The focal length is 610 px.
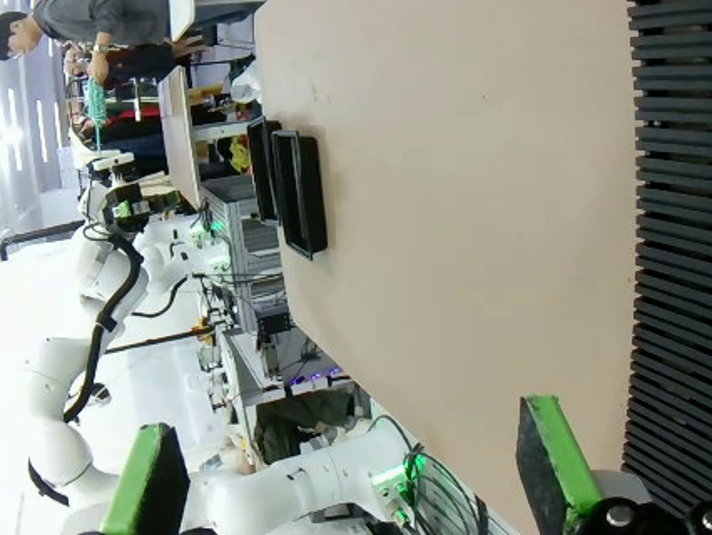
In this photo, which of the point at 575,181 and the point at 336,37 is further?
the point at 336,37

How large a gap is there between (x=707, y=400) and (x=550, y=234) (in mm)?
170

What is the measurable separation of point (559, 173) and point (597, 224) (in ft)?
0.155

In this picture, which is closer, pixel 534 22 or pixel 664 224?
pixel 664 224

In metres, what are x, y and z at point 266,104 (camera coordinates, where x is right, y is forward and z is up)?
(-0.165, 1.072, 0.297)

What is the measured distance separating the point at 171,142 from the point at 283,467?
2.167 meters

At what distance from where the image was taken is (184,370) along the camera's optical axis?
9.193ft

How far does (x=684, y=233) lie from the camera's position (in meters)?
0.276

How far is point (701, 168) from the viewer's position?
0.257m

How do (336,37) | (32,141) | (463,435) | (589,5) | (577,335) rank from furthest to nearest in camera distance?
(32,141) > (336,37) > (463,435) > (577,335) > (589,5)

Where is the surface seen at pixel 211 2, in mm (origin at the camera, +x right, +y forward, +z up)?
(-500, 1895, 902)

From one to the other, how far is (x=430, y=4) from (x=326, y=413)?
286.7 cm

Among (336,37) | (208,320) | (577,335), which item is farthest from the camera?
(208,320)

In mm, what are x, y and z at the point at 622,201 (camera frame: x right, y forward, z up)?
(160, 338, 40)

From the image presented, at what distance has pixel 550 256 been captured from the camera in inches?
16.31

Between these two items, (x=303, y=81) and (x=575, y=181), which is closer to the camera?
(x=575, y=181)

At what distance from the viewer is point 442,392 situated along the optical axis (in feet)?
2.027

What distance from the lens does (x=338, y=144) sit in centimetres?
76.0

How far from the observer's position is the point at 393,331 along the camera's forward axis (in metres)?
0.714

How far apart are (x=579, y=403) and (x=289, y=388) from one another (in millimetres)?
2769

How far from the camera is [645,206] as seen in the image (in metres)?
0.296

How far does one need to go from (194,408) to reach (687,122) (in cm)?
277.8

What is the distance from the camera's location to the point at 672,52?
0.256 m
